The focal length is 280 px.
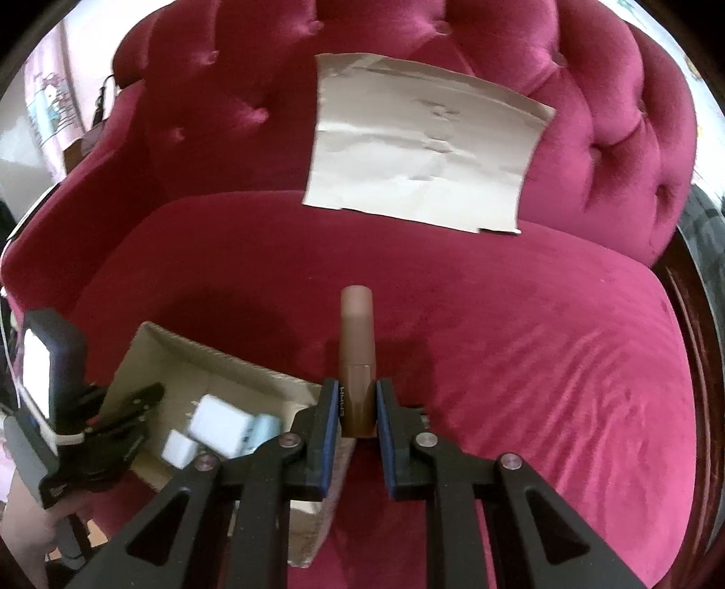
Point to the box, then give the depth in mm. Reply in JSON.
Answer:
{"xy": [218, 363], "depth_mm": 209}

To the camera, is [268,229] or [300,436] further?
[268,229]

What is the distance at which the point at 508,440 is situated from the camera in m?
0.206

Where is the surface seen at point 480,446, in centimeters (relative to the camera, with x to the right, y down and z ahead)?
(10.7, 11.6, 20.6)

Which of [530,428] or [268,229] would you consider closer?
[530,428]

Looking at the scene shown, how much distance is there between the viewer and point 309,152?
14.96 inches

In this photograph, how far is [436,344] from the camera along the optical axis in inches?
10.28

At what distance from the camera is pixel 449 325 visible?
27.1cm

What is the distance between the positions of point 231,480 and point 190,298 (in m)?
0.307

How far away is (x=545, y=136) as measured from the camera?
27.1 centimetres

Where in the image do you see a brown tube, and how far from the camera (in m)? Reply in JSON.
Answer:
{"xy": [358, 345], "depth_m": 0.131}

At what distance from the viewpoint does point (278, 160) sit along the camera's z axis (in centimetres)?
39.8

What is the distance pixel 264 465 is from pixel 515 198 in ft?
1.442

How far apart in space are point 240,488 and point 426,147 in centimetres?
41.0

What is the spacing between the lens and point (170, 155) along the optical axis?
40.8 cm

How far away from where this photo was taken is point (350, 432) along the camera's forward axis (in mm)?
115

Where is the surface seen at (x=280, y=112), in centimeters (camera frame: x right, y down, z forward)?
(-12.1, -31.3, 34.0)

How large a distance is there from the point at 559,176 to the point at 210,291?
0.521 m

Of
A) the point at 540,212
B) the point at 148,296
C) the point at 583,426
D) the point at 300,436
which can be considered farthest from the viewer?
the point at 540,212
